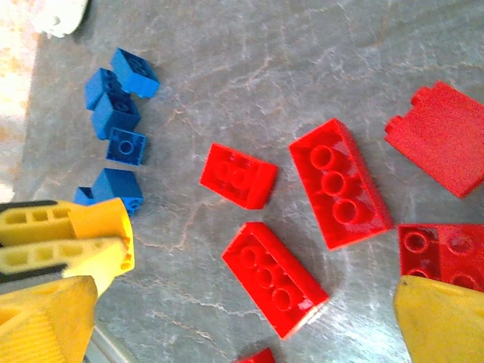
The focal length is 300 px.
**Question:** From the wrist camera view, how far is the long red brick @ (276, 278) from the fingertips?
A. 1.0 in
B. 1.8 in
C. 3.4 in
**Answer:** C.

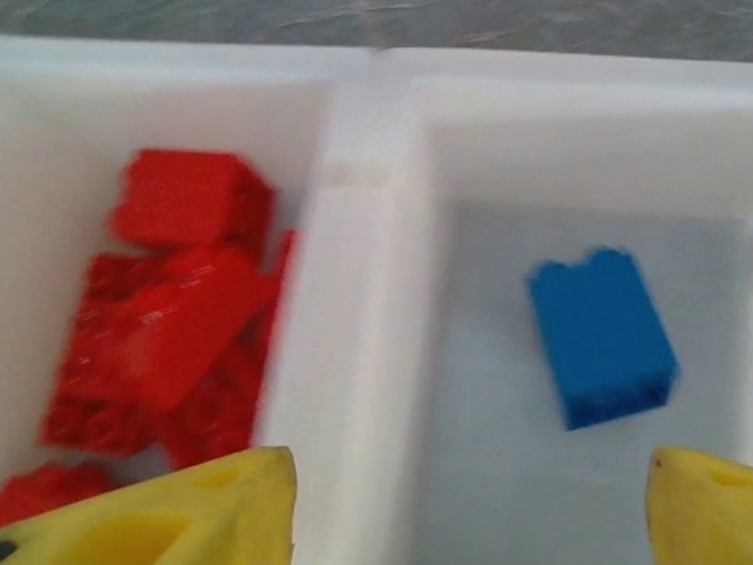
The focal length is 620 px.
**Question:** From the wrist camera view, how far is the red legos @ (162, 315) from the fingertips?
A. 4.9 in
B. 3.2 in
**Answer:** A.

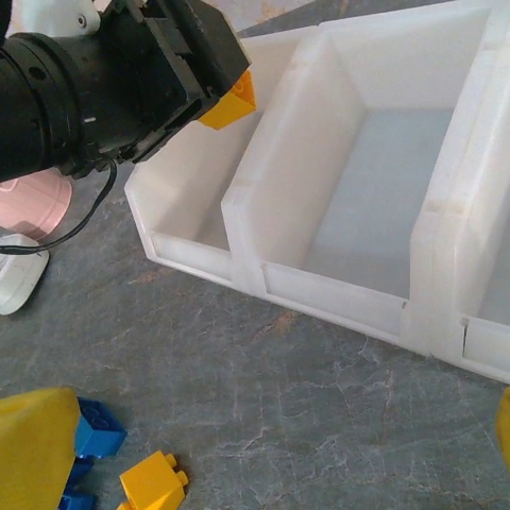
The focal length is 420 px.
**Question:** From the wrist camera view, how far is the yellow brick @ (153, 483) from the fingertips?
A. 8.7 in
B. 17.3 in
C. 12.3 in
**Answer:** A.

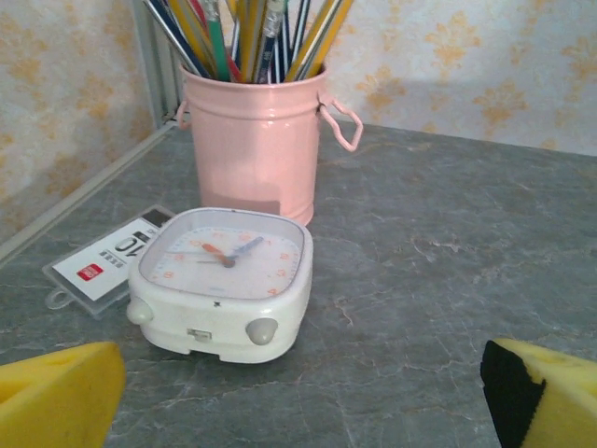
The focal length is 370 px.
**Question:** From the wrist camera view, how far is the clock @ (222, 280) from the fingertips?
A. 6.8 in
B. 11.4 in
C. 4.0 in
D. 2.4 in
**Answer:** C.

